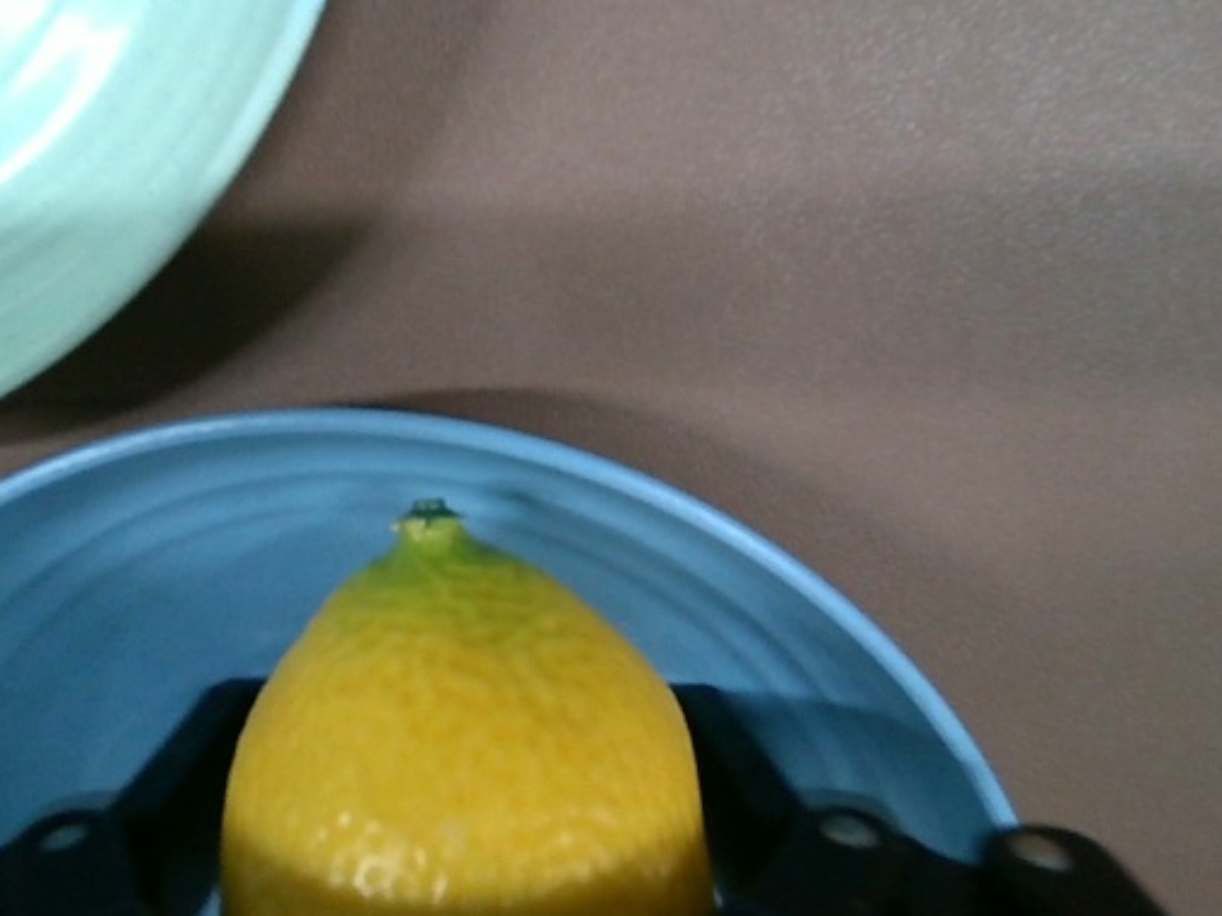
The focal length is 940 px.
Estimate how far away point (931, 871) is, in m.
0.11
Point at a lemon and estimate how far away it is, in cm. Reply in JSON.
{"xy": [465, 764], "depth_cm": 9.4}
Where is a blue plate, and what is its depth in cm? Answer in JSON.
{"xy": [1, 671], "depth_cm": 14.6}
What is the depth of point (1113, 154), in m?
0.13
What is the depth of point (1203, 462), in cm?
13.5
